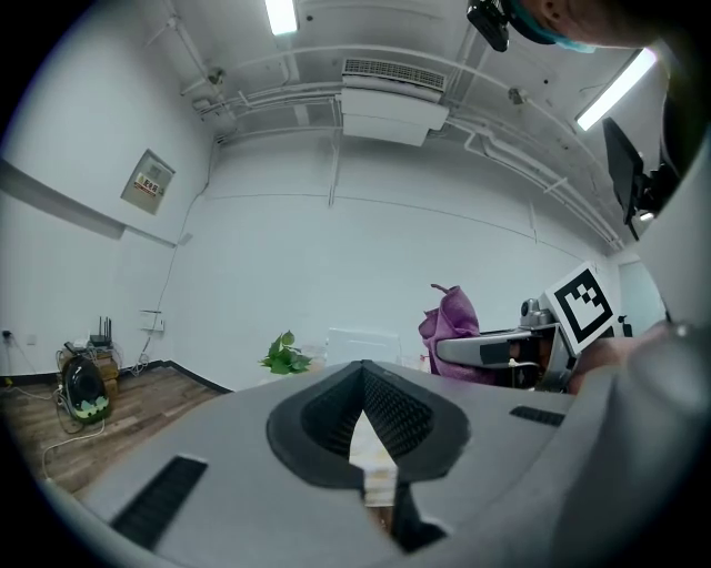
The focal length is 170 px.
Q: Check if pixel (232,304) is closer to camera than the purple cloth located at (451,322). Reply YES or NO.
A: NO
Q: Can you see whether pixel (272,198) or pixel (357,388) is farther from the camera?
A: pixel (272,198)
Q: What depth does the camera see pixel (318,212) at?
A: approx. 5.0 ft
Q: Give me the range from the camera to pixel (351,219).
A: approx. 5.0 ft
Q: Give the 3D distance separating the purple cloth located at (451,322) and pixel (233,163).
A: approx. 8.9 ft
